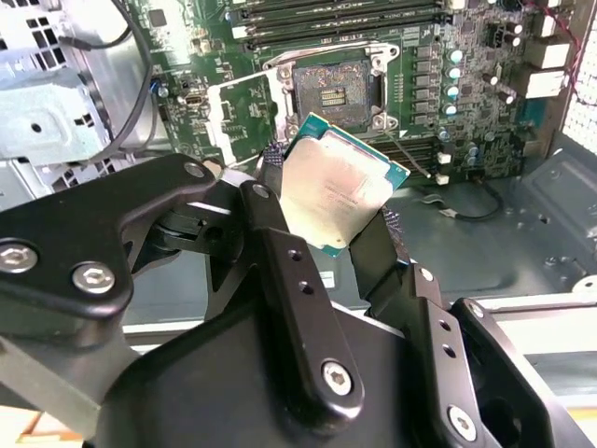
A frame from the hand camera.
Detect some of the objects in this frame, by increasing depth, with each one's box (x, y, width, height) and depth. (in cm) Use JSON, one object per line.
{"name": "red wire", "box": [526, 1, 71, 105], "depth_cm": 24.0}
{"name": "black cable", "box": [58, 26, 74, 25], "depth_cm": 28.0}
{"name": "green motherboard", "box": [128, 0, 418, 182], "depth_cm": 28.9}
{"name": "black cable", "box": [419, 179, 86, 43], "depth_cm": 31.8}
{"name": "black cable", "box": [122, 94, 37, 61], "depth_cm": 34.0}
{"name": "black cable", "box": [111, 149, 63, 11], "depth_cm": 34.3}

